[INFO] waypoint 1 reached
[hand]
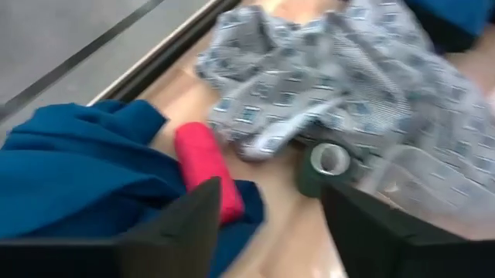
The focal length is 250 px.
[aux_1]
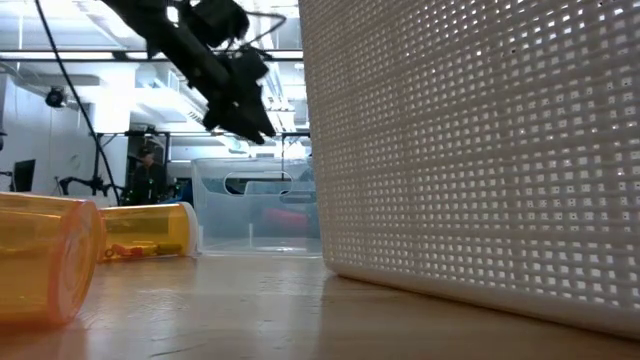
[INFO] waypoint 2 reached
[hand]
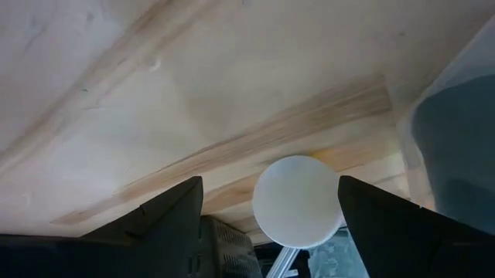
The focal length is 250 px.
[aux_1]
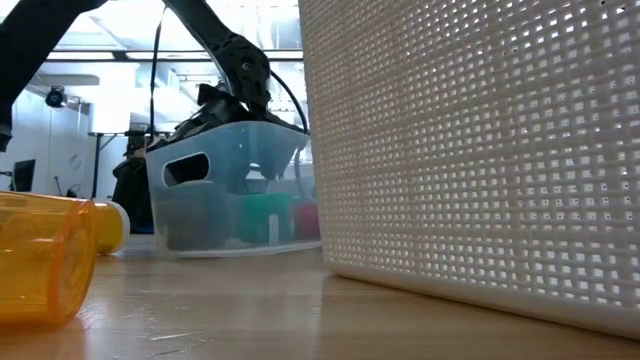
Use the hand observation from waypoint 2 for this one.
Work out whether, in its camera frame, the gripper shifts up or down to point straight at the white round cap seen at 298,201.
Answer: Down.
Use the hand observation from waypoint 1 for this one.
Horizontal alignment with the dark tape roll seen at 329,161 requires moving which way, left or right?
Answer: Right.
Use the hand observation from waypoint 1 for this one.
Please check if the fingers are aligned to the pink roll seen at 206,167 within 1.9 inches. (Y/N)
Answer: N.
